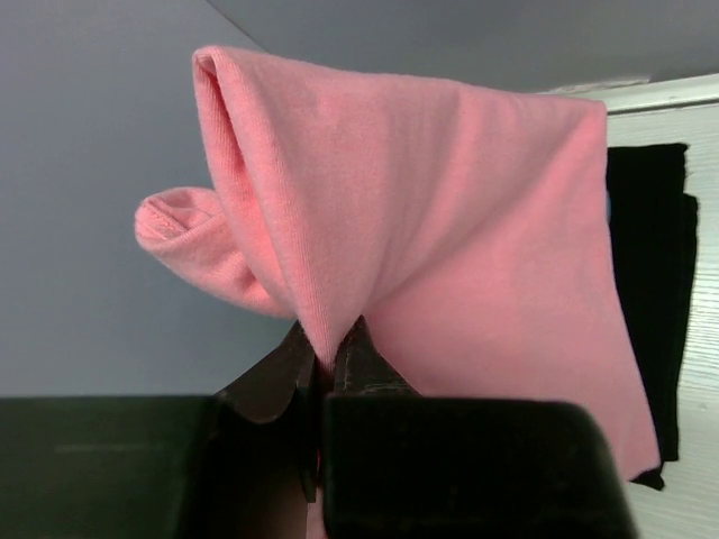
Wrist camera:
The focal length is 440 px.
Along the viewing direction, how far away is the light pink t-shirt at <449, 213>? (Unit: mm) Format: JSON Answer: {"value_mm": 147}
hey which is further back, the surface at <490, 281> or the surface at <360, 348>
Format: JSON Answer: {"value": "surface at <490, 281>"}
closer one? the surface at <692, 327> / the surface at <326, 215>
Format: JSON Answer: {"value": "surface at <326, 215>"}
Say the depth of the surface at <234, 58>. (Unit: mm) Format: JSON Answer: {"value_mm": 119}
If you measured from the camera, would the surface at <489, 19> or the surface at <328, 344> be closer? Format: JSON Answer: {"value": "surface at <328, 344>"}
